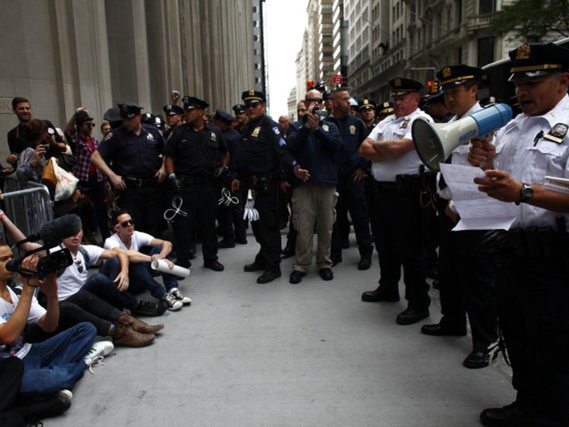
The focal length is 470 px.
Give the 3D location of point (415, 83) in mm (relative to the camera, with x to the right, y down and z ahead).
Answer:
(1194, -1192, 4359)

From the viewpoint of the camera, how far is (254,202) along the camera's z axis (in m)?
6.22

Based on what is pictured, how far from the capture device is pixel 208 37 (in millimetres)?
26080

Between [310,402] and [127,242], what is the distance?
2790 mm

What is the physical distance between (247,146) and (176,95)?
5.13 m

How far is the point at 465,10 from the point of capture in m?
40.8

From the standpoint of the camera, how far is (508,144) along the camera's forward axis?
2.62 m

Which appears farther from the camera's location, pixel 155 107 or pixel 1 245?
pixel 155 107

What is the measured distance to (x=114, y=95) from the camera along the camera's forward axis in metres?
12.1

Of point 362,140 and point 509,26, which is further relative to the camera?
point 509,26

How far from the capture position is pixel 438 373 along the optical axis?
11.4 feet

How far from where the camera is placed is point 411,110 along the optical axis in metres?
4.41

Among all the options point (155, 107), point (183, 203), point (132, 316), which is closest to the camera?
point (132, 316)

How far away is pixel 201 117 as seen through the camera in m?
6.21

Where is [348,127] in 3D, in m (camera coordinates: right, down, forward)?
(0.83, -1.12, 6.18)

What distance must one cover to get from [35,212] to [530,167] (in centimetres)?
440

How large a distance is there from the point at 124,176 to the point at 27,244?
8.36ft

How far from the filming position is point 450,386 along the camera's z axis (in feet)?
10.8

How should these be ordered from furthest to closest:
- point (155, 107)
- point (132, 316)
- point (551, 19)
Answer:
point (551, 19) > point (155, 107) > point (132, 316)

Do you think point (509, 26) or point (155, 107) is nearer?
point (155, 107)

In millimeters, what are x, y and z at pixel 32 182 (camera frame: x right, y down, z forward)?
(-2687, -329, 4974)

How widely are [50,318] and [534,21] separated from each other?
2844 centimetres

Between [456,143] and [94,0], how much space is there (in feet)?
31.0
